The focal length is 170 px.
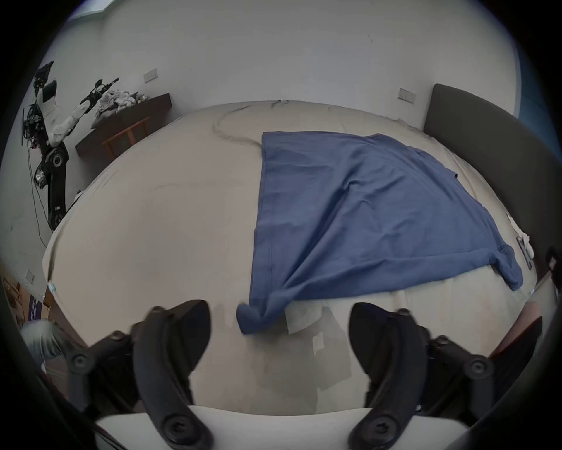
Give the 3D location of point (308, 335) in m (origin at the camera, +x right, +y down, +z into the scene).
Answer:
(0.025, 0.099, 0.129)

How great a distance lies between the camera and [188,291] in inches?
6.12

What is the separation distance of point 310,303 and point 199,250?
0.145 m

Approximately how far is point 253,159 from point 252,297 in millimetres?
290

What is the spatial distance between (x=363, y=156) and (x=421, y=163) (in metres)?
0.256

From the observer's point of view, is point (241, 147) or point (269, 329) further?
point (241, 147)

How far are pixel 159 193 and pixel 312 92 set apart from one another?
1.249 m

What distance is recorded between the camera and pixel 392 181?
287 mm

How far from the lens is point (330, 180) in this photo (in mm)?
277

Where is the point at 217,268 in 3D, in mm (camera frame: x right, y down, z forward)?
(-72, 48, 176)

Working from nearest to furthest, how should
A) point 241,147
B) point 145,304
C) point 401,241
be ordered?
point 145,304 → point 401,241 → point 241,147

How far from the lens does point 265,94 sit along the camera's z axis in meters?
1.001

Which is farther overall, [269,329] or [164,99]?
[164,99]

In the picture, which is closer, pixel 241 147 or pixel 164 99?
pixel 241 147

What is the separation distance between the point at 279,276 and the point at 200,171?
28.3cm

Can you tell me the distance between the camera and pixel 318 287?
152 millimetres

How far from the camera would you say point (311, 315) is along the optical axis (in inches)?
5.58

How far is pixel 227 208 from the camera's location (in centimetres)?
24.1

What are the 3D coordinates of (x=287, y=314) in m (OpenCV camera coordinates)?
(0.006, 0.084, 0.143)

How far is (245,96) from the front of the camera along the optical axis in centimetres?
101.1

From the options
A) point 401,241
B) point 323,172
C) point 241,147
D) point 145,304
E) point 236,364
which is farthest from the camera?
point 241,147

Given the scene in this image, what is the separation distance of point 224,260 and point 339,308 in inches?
5.37

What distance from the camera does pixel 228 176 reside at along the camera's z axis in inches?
11.83
